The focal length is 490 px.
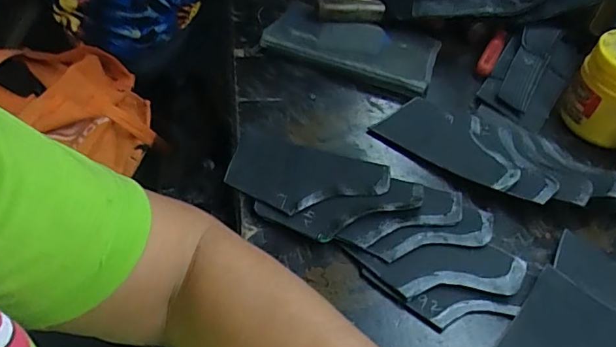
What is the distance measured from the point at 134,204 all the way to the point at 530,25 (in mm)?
505

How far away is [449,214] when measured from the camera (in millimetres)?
421

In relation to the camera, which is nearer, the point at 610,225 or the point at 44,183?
the point at 44,183

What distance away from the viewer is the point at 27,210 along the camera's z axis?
0.220m

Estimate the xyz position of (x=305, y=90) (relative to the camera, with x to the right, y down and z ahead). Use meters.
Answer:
(-0.003, -0.095, 0.558)

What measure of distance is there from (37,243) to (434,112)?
404 millimetres

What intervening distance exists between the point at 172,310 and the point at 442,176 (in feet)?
0.937

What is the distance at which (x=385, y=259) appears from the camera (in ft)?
1.307

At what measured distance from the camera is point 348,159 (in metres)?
0.465

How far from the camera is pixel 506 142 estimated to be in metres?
0.487

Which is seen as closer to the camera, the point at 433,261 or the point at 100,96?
the point at 433,261

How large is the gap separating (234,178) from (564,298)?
0.284 m

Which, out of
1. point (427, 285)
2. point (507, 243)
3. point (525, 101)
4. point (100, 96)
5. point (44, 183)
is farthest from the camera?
point (100, 96)

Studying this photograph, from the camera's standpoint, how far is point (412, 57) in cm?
56.3

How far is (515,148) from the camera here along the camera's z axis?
1.590 feet

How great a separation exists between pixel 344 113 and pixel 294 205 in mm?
146

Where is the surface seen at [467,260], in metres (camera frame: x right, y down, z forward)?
(0.128, 0.069, 0.399)

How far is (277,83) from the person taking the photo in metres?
0.557

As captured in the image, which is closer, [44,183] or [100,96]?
[44,183]

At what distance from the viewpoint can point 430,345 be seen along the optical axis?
1.198ft

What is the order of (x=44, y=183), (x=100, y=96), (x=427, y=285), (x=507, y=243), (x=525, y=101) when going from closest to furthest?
(x=44, y=183), (x=427, y=285), (x=507, y=243), (x=525, y=101), (x=100, y=96)

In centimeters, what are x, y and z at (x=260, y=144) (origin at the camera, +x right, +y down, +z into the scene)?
(-4.7, -3.0, 49.0)

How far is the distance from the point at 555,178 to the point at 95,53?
0.717 meters
